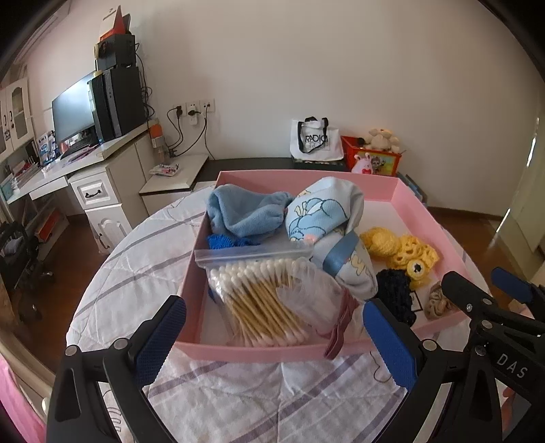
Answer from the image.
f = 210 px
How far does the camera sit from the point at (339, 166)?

110.1 cm

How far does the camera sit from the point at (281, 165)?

118.4 cm

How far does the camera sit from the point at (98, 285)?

23.6 cm

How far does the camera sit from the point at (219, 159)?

123.6 cm

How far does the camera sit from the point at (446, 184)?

129.9 cm

